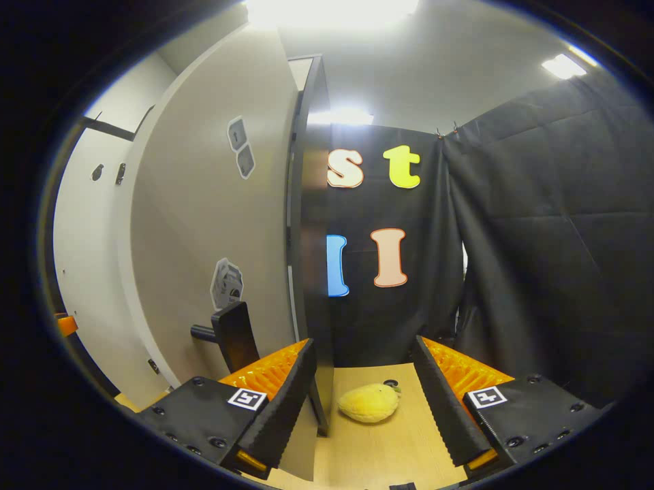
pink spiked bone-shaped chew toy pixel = Pink spiked bone-shaped chew toy not found.
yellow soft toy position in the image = (370, 403)
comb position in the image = Can't see any comb.
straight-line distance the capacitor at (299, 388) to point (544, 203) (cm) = No capacitor in view.
